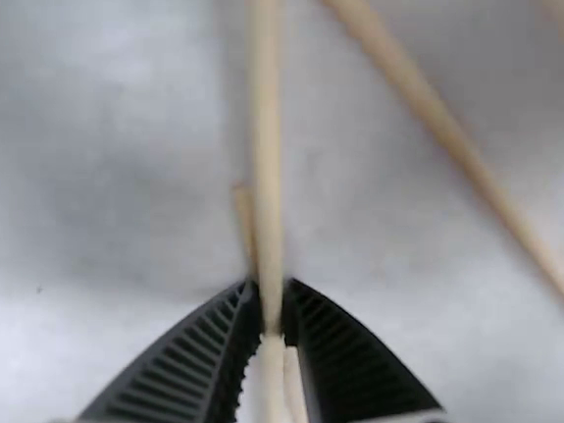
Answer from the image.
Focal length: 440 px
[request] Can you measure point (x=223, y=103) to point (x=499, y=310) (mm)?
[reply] 95
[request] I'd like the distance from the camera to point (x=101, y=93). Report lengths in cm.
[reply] 9.3
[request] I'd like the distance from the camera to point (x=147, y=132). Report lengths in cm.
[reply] 9.7
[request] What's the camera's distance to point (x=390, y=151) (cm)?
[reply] 9.9
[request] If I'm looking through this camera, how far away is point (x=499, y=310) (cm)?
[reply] 12.5
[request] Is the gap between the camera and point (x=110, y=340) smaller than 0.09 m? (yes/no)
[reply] No
